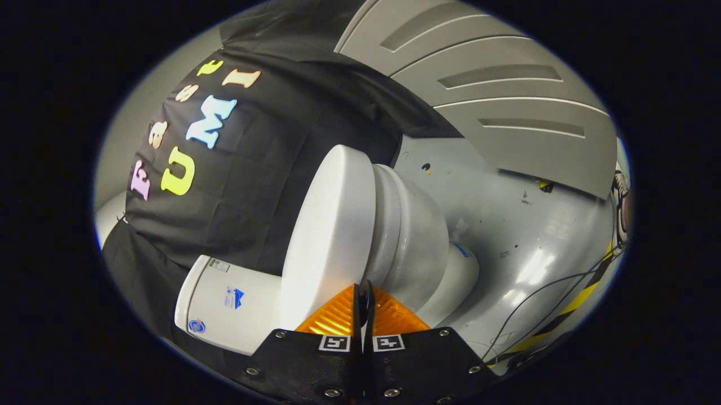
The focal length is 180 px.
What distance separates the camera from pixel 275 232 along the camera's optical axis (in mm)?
933

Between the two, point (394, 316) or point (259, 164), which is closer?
point (394, 316)

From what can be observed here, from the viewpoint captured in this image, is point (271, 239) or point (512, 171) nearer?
point (512, 171)

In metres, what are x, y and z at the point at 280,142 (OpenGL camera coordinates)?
(-0.441, 0.404, -0.834)

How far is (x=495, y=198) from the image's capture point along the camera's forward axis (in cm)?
41.3

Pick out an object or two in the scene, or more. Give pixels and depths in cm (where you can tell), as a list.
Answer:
- grey panelled wall (507, 107)
- yellow-and-black tape strip (580, 297)
- tank (231, 304): 28.8 cm
- grey floor (524, 235)
- black cloth wall (253, 169): 82.8 cm

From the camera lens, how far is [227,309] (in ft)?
0.882

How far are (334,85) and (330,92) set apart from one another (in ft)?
0.172

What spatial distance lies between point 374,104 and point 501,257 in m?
1.014

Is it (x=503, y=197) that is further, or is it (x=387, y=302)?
(x=503, y=197)

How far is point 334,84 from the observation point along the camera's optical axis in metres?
0.793

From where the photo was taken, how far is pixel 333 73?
2.435ft

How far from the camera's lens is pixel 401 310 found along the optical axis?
0.320 ft

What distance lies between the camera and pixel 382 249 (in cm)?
13.5

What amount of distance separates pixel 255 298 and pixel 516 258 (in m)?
0.638

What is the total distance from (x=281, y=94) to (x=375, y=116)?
56.8cm

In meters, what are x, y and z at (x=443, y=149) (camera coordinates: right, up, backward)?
(0.309, 0.277, -0.651)

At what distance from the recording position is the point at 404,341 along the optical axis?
0.201 feet
